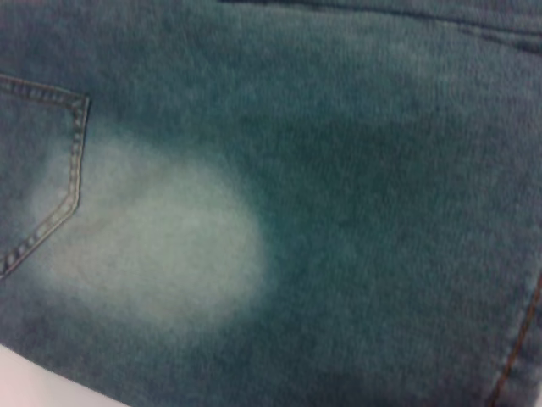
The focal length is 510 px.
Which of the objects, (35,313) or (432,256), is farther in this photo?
(35,313)

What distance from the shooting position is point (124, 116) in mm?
277

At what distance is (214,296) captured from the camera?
23.8 cm

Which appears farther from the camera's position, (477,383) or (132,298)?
(132,298)

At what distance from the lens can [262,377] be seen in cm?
22.1

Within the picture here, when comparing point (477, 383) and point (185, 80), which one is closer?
point (477, 383)

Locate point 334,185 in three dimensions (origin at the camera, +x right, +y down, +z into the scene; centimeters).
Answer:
(2.6, -0.9, 23.1)

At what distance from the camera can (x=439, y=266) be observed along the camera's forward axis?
206 millimetres

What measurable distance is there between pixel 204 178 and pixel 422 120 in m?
0.11

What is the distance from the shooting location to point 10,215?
0.946 ft

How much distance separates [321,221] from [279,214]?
0.02 meters

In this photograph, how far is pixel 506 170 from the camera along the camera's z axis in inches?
8.04

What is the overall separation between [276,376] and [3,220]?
0.18 m

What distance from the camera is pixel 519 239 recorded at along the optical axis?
197mm

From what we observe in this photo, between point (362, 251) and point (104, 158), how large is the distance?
5.82 inches

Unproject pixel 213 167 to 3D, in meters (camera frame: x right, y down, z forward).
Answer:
(-0.031, -0.018, 0.253)

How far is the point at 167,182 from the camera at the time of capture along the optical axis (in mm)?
261

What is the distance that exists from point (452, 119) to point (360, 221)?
0.06m

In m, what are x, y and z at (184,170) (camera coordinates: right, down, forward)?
(-0.047, -0.017, 0.259)

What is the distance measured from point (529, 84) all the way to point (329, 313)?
0.403 ft

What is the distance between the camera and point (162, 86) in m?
0.27
